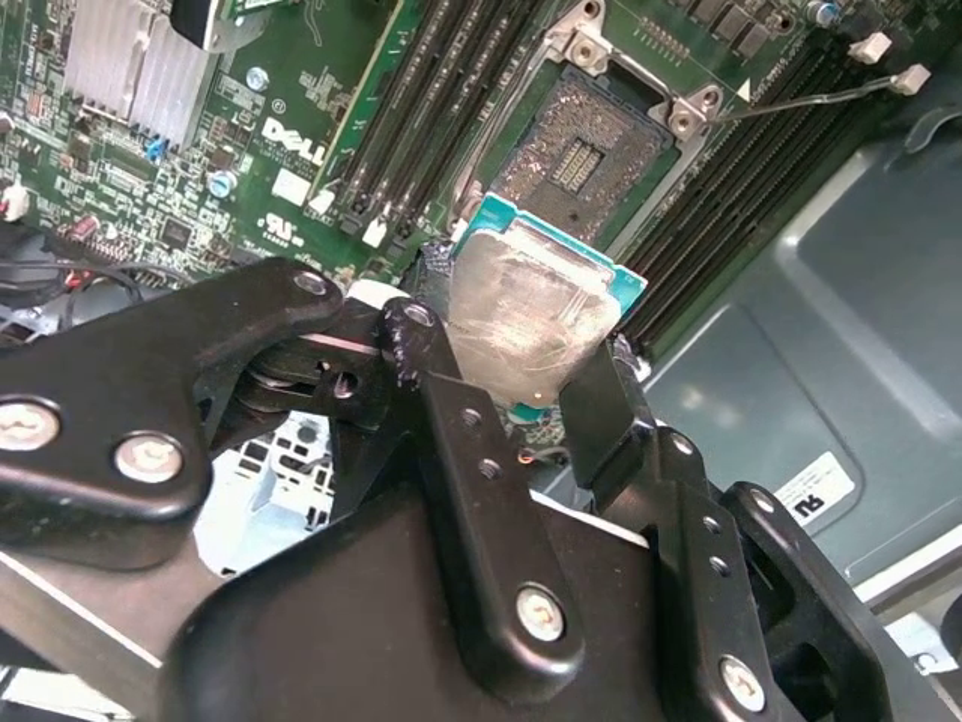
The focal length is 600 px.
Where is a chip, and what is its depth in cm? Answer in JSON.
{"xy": [534, 309], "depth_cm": 14.3}
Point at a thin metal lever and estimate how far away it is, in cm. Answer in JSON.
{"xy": [813, 100], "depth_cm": 21.7}
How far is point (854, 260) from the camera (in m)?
0.218
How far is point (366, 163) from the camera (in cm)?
23.4
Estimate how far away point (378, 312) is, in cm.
11.7
